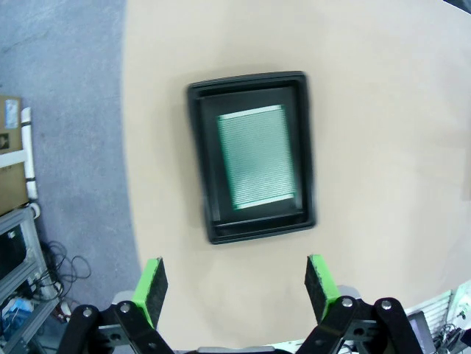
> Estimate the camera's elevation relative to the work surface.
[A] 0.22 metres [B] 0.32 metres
[B] 0.32 metres
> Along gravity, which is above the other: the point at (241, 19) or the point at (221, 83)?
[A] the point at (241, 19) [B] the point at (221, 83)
[B] the point at (221, 83)
